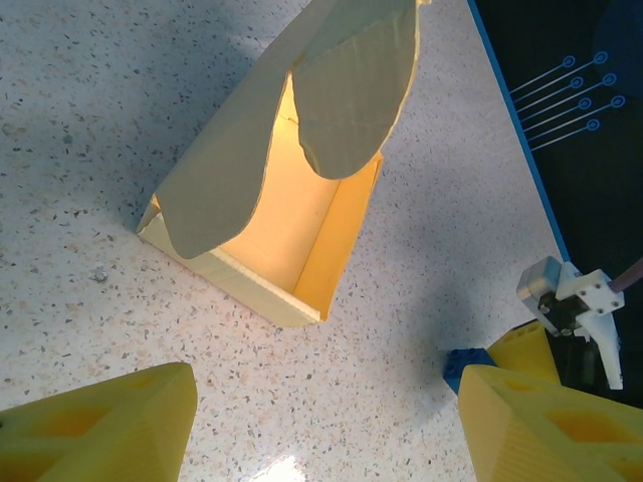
Question: What is the forward (approach-axis) distance from the jaw tips to the paper box located at (251, 208)? In inches, please. Number only.
Answer: 1.6

Question: teleop check: sideways distance from claw to the paper box located at (251, 208)? In inches, please.
Answer: left: 0.9

Question: Figure out if the end effector must move up or down in its own image frame to point at the paper box located at (251, 208).
Answer: up

